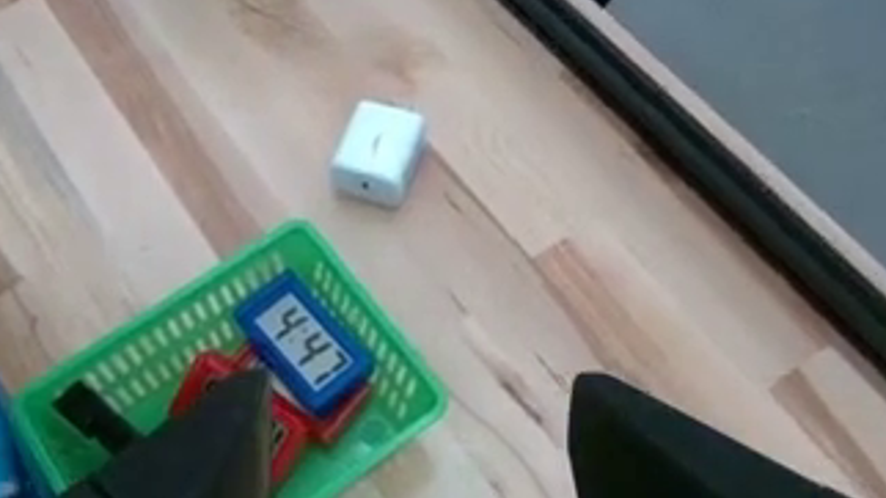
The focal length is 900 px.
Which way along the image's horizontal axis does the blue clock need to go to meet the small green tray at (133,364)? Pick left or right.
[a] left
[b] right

a

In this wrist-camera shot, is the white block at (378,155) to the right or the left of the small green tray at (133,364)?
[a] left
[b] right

b

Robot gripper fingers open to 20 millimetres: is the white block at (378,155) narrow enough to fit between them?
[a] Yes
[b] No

b

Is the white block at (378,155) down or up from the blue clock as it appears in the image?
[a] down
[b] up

b

